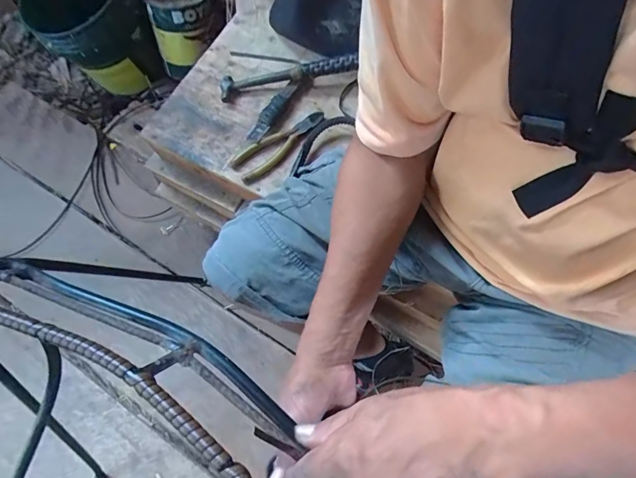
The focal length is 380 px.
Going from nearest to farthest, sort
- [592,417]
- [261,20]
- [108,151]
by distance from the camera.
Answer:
[592,417] → [261,20] → [108,151]

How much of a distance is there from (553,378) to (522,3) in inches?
12.34

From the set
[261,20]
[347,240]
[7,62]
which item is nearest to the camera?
[347,240]

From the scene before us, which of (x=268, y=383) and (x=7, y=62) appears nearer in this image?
(x=268, y=383)

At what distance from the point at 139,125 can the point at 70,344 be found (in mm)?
933

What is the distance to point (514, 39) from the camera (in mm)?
225

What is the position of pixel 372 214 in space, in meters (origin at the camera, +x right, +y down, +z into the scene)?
(0.051, -0.023, 0.356)

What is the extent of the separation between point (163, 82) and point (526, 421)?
127.8 centimetres

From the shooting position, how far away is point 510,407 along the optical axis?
0.729 ft

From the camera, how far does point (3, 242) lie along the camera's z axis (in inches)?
41.43

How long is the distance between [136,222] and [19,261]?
1.935 ft

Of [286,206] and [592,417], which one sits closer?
[592,417]

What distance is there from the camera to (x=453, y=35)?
0.229m

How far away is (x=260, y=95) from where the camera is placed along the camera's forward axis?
25.69 inches

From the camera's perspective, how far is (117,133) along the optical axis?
1.075 metres

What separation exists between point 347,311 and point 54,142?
4.146 ft

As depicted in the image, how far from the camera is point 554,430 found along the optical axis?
213 millimetres

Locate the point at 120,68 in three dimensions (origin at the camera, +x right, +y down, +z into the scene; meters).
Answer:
(-0.562, -0.485, 1.088)

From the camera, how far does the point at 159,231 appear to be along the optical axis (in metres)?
0.947

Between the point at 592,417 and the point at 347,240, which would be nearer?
the point at 592,417

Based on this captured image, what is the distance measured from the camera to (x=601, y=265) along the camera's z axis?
29.4 cm

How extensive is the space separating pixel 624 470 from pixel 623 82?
21.0cm

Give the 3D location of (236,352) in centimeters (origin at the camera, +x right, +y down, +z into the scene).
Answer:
(-17.4, 24.0, 80.9)
